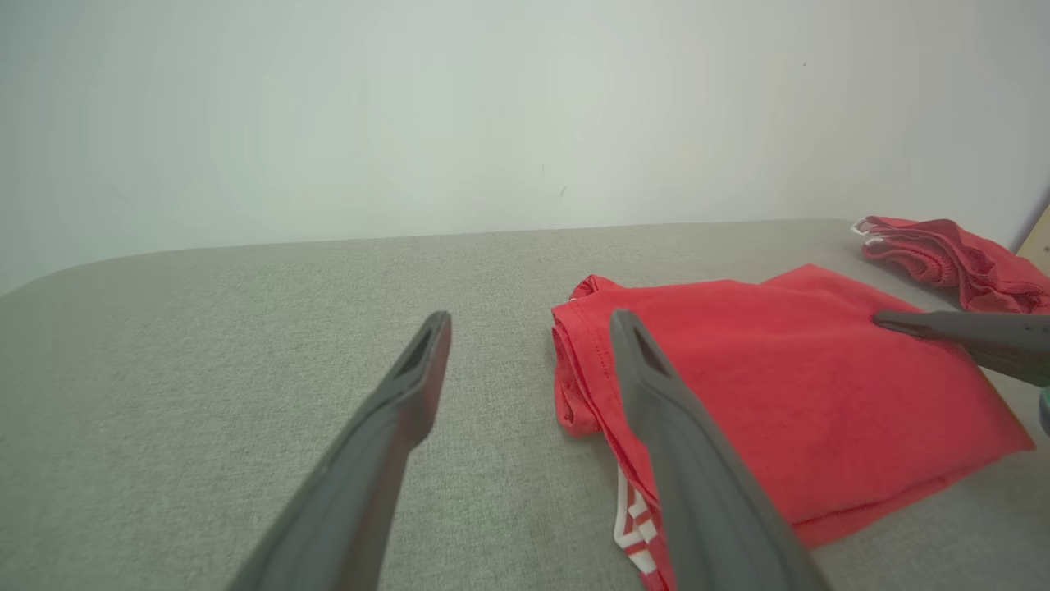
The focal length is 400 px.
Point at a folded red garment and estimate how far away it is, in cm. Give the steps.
Location: (788, 393)
Opposite edges: (724, 279), (844, 536)
Span in pixels = √((844 − 724)² + (536 − 279)²) = 284 px
Real span ≈ 16.3 cm
Depth = focal length × real span ÷ span in pixels = 400 × 16.3 ÷ 284 = 23.0 cm
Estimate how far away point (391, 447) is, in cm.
7.2
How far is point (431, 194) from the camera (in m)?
0.56
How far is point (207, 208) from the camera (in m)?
0.51
